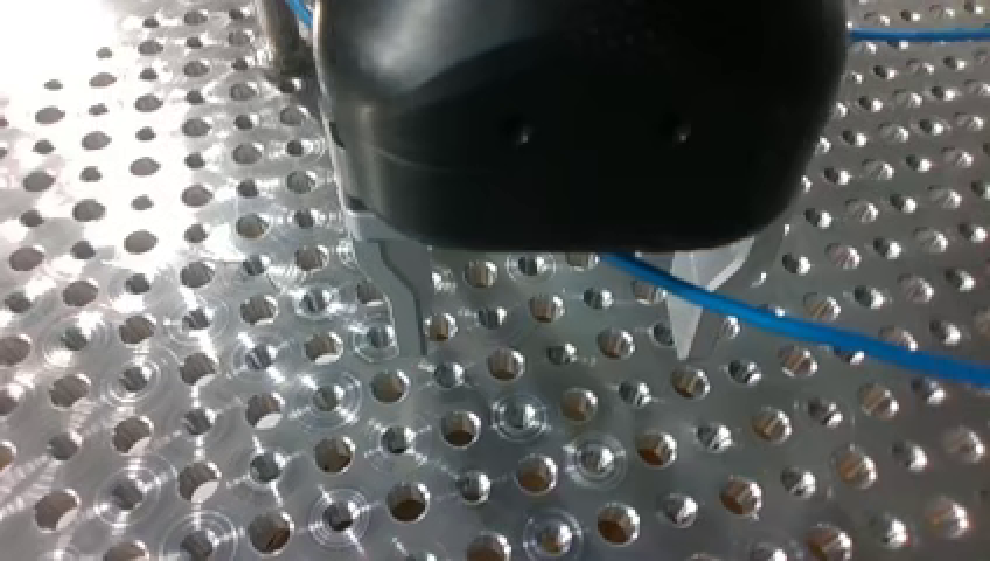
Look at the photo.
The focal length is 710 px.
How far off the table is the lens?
15.0 cm
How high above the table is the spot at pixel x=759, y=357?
0.0 cm
